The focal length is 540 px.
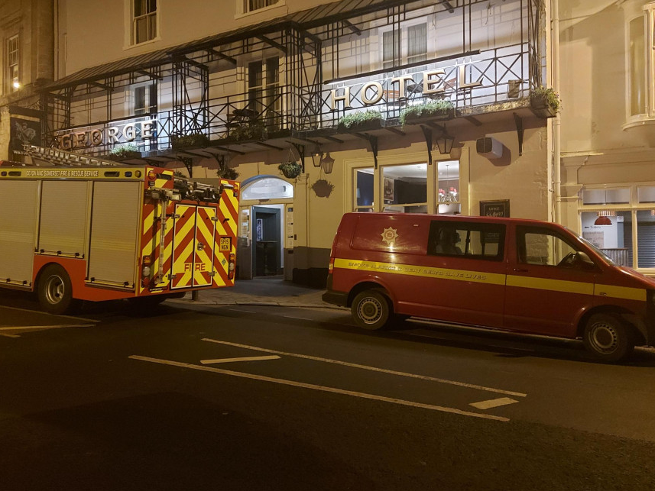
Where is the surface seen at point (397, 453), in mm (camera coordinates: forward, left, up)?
(4140, -529, -1568)

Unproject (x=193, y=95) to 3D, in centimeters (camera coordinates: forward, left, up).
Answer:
(1832, 454, 511)

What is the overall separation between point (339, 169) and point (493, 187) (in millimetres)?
4414

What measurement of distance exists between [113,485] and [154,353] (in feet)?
12.5

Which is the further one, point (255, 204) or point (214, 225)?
point (255, 204)

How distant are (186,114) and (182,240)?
951cm

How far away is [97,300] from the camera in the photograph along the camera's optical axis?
31.2 ft

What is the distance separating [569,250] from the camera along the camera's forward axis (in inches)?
326

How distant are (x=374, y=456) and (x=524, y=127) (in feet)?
35.7

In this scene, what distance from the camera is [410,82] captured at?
538 inches

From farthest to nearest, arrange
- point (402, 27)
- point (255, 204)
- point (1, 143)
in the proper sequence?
point (1, 143), point (255, 204), point (402, 27)

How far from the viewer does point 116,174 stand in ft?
30.7

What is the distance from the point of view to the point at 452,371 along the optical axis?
6.76m

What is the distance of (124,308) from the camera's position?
36.5 ft

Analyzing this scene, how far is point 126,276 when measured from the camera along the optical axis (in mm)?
9214

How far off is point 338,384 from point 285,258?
11158 millimetres

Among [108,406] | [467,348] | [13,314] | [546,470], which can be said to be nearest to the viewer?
[546,470]

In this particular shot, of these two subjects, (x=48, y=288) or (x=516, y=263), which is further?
(x=48, y=288)

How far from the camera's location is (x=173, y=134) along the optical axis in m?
17.3

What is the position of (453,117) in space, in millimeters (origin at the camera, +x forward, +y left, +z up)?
(12732, -2967, 3024)

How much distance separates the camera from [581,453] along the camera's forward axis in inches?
167

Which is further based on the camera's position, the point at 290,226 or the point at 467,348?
the point at 290,226

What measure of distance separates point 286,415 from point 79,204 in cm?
687
